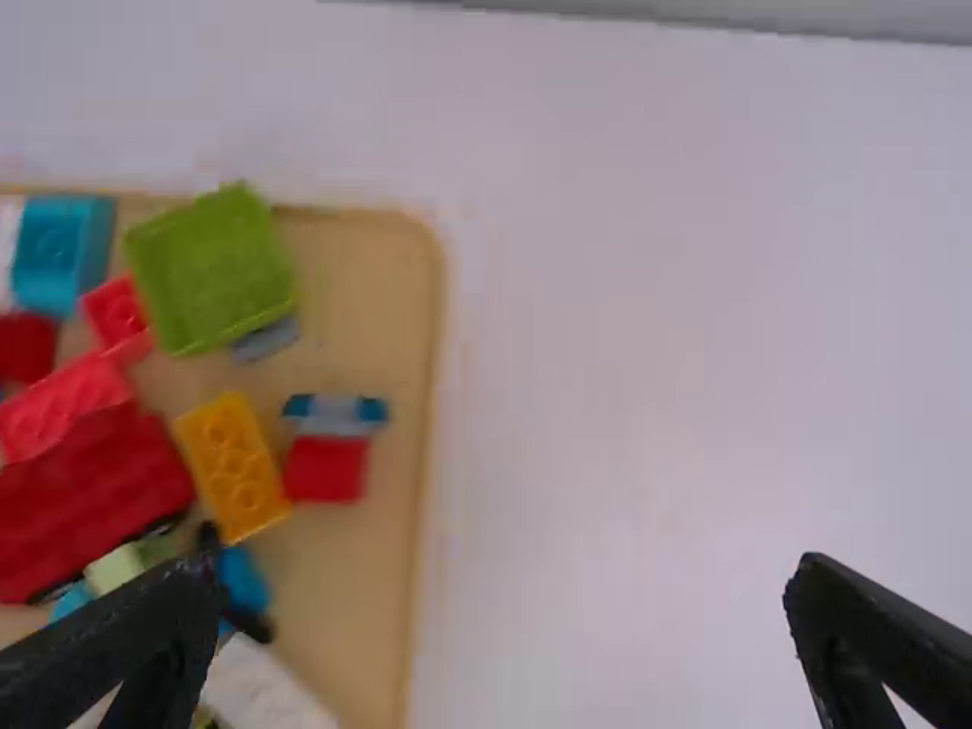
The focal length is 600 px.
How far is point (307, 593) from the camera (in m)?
0.284
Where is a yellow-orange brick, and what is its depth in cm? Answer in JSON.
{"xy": [236, 463], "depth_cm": 27.2}
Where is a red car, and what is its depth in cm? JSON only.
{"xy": [91, 503], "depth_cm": 26.2}
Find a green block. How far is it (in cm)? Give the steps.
Pixel: (214, 272)
Edge pixels: (144, 302), (280, 240)
Size in the image = sqrt((280 - 144)^2 + (302 - 240)^2) = 149 px
Actual size ≈ 6.5 cm
Depth = focal length * actual size / size in the image = 600 * 6.5 / 149 = 26.2 cm
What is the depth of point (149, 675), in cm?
8.1
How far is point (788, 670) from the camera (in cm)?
28.4
